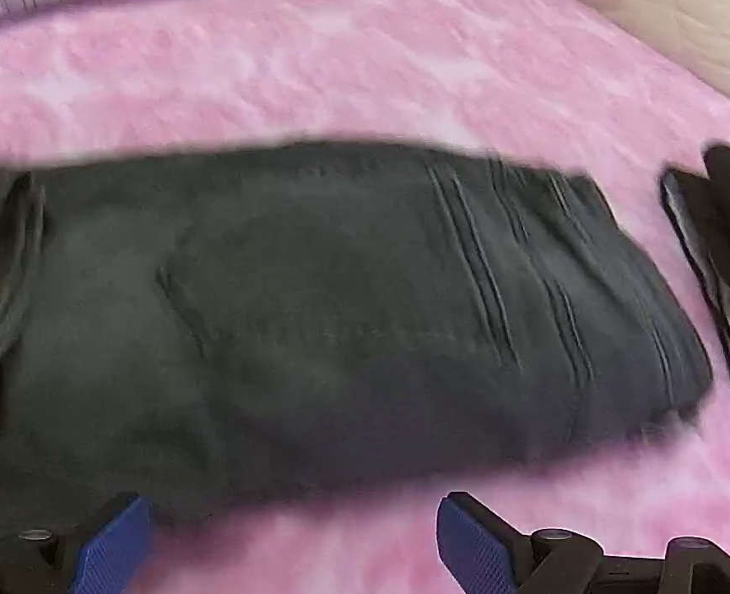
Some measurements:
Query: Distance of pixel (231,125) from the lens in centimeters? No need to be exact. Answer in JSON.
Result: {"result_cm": 42}
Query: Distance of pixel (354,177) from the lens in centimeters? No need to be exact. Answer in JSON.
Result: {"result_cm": 33}
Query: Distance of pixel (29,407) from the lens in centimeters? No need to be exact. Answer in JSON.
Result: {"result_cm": 22}
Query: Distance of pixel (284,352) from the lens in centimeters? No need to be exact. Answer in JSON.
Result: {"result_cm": 23}
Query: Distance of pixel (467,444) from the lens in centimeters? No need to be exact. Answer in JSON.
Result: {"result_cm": 24}
